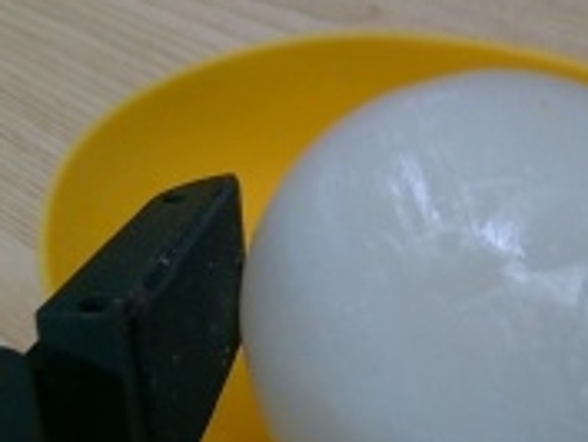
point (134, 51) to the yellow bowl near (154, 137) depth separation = 7.7 centimeters
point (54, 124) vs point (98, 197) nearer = point (98, 197)
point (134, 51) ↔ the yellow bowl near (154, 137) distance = 8.5 centimeters
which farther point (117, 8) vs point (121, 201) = point (117, 8)
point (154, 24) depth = 20.2 centimeters
